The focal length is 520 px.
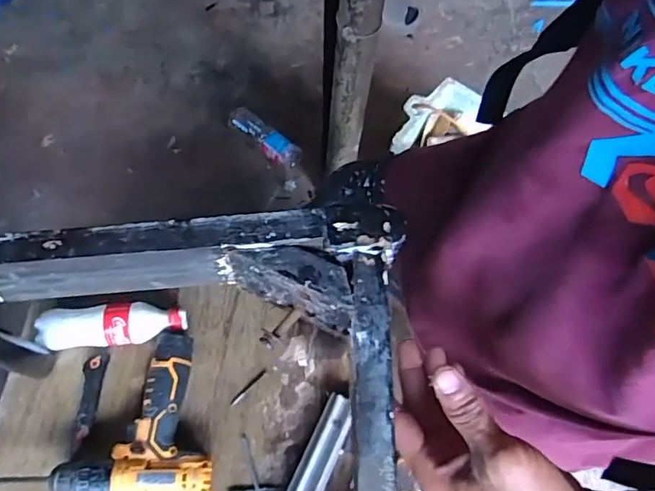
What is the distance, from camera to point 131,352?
73.9 cm

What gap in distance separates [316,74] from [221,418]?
1.113 m

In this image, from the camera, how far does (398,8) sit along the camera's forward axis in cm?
168.2

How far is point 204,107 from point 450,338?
1181 mm

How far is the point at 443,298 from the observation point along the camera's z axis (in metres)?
0.499

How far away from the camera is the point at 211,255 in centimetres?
35.3

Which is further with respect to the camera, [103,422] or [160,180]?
[160,180]

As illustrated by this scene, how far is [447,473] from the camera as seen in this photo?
348mm

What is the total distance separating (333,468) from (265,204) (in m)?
0.812

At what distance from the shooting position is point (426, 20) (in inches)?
64.85

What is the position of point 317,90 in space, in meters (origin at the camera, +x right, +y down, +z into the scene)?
(-0.031, -0.457, 1.505)

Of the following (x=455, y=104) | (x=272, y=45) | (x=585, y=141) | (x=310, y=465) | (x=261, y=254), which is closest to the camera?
(x=585, y=141)

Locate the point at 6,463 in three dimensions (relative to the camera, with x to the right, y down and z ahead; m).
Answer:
(-0.400, 0.270, 0.652)

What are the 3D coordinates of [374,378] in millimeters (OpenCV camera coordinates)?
(27, 77, 311)

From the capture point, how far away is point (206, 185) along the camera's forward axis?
1.361 metres

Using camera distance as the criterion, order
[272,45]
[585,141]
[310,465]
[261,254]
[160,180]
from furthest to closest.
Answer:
[272,45] → [160,180] → [310,465] → [261,254] → [585,141]

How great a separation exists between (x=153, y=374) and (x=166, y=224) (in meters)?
0.400

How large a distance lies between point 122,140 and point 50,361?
2.837ft

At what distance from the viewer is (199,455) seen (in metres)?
0.651

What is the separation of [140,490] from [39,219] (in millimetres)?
881

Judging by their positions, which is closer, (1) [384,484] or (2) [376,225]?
(1) [384,484]

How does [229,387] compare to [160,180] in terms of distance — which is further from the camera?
[160,180]

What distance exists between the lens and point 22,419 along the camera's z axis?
69.5cm
